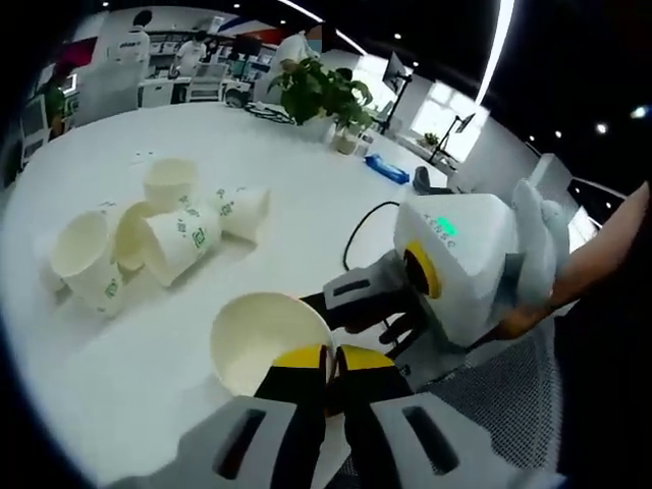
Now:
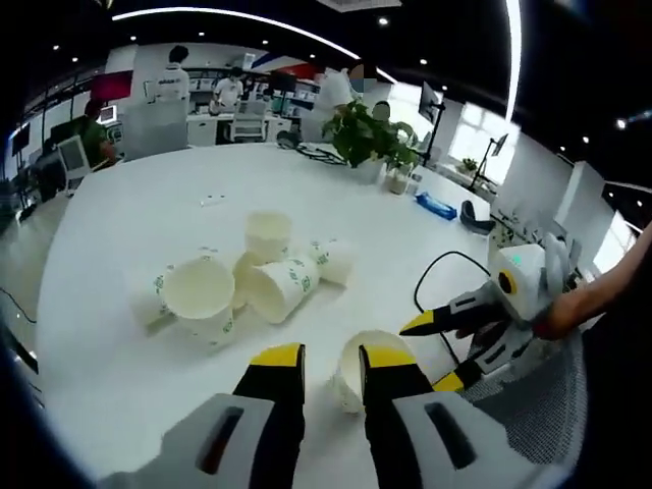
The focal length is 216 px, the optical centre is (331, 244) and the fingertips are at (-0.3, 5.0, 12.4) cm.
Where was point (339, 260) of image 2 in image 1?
[246, 210]
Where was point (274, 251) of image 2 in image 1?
[170, 200]
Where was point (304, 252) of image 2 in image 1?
[205, 201]
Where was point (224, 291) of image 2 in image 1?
[98, 246]
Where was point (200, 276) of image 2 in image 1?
[82, 231]
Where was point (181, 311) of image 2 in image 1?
[60, 271]
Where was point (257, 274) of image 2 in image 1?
[145, 227]
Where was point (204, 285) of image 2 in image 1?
[86, 241]
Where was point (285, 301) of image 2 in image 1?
[167, 257]
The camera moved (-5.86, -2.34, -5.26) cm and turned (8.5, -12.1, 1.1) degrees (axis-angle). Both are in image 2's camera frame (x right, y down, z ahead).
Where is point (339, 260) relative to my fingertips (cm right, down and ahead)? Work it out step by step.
Match in image 1: (246, 210)
Lens distortion: too large to triangulate
Estimated depth ≈ 29.9 cm
Right of the camera = (x - centre x) * depth / focal length = (339 - 331) * 29.9 / 216 = 1.1 cm
Down from the camera = (y - centre y) * depth / focal length = (260 - 244) * 29.9 / 216 = 2.2 cm
Offset = (right, down, depth) - fingertips = (1.1, 2.2, 29.9) - (-0.3, 5.0, 12.4) = (1.4, -2.8, 17.5) cm
Between the fingers? no
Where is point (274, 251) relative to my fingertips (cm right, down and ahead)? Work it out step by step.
Match in image 1: (170, 200)
Lens distortion: too large to triangulate
Estimated depth ≈ 26.6 cm
Right of the camera ≈ -7.2 cm
Down from the camera ≈ 0.8 cm
Offset = (right, down, depth) - fingertips = (-7.2, 0.8, 26.6) - (-0.3, 5.0, 12.4) = (-6.9, -4.2, 14.2) cm
Between the fingers? no
